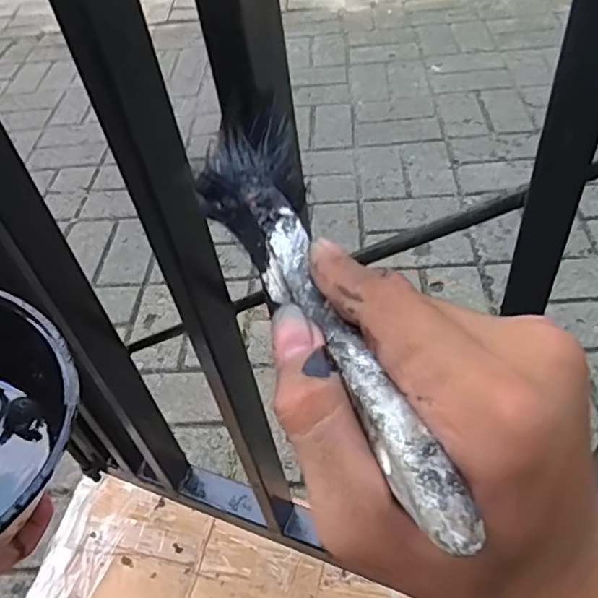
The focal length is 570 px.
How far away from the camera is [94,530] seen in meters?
0.746

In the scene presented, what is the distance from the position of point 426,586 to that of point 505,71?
5.344 ft

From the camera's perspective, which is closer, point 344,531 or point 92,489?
point 344,531

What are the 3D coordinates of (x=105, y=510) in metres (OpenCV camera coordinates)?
(-0.258, 0.283, 0.762)

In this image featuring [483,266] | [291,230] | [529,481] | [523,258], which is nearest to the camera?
[529,481]

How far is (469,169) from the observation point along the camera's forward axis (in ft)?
4.175

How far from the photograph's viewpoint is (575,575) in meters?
0.160

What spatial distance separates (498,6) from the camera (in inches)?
71.44

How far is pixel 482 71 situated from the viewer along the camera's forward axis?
5.058 ft

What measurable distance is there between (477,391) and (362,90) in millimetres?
1527

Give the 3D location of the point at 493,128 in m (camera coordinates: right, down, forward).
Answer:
(0.463, -0.406, 1.357)

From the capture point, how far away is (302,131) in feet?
4.628

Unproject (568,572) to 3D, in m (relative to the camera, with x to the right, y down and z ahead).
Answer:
(0.075, 0.076, 0.159)

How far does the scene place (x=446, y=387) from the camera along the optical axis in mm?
134

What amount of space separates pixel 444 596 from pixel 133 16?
0.249m

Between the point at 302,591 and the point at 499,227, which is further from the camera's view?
the point at 499,227

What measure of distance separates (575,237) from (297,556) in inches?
31.44

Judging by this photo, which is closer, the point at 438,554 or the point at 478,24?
the point at 438,554

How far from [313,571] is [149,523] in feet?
0.737

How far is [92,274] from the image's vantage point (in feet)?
3.826

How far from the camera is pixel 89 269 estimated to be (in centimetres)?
118.6

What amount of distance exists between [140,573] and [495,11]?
1828 millimetres

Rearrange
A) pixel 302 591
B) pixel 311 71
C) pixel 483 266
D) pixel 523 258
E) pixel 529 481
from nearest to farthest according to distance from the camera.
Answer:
pixel 529 481, pixel 523 258, pixel 302 591, pixel 483 266, pixel 311 71
